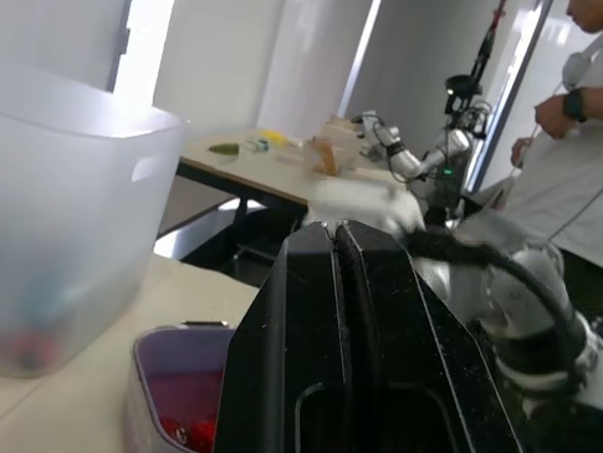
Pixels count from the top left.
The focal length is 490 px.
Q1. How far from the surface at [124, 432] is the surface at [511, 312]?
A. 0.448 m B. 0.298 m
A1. B

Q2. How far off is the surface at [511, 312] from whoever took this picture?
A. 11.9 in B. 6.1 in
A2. A

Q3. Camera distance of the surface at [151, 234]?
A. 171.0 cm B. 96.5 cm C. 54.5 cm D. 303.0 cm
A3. C

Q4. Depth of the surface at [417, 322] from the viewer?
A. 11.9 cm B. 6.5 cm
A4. B

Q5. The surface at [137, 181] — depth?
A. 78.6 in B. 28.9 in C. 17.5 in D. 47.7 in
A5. C

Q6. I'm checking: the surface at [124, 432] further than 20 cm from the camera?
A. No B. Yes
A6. B

